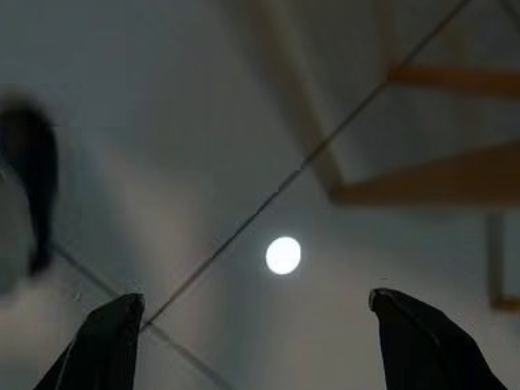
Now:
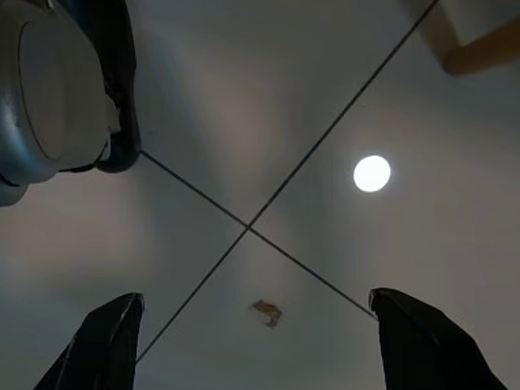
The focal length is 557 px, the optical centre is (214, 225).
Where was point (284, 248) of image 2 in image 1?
[181, 346]
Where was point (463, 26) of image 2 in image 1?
[347, 168]
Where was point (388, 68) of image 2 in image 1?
[283, 195]
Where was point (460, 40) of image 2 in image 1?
[344, 178]
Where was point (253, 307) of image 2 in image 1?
out of view
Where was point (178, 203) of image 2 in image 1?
[85, 297]
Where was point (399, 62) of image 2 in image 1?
[293, 191]
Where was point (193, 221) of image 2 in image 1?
hidden
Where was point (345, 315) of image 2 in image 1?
out of view
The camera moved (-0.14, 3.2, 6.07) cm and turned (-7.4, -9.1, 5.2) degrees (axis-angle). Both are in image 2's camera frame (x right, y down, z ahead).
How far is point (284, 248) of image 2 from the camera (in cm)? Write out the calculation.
In image 1: (181, 346)
Lens distortion: small
Without the rotation = (181, 346) rotated by (7.4, 9.1, -5.2) degrees = (277, 271)
Shift in y = 271 - 248 = 23 px
Pixels from centre = 271 - 225 = 46 px
Depth = (focal length · move down - pixels from centre · move ahead) / shift = (557 · 3.2 - 46 · 6.07) / 23 = (1782.4 - 279.22) / 23 = 1503.18 / 23 = 65.4 cm
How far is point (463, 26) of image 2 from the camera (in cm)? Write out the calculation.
In image 1: (347, 168)
Lens distortion: small
Without the rotation = (347, 168) rotated by (7.4, 9.1, -5.2) degrees = (440, 72)
Shift in y = 72 - 26 = 46 px
Pixels from centre = 72 - 225 = -153 px
Depth = (focal length · move down - pixels from centre · move ahead) / shift = (557 · 3.2 - (-153) · 6.07) / 46 = (1782.4 - (-928.71)) / 46 = 2711.11 / 46 = 58.9 cm
